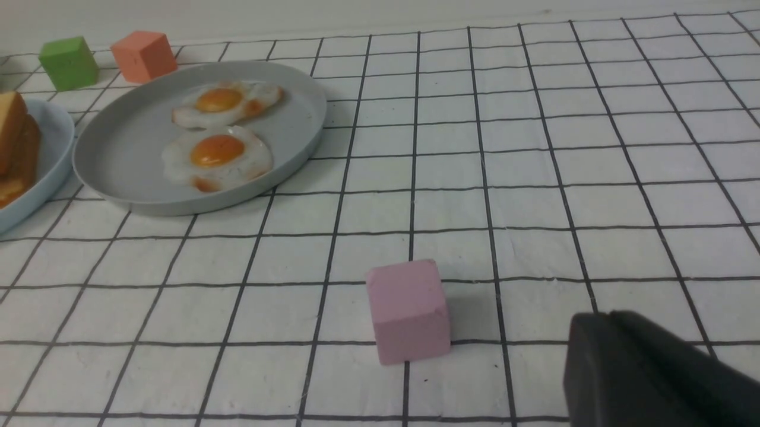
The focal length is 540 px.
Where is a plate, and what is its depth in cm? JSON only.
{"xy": [130, 131], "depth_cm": 43.5}
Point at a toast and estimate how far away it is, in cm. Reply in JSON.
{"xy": [19, 178], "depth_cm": 37.1}
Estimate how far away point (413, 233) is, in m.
0.329
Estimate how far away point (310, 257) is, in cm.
32.3
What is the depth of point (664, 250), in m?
0.303
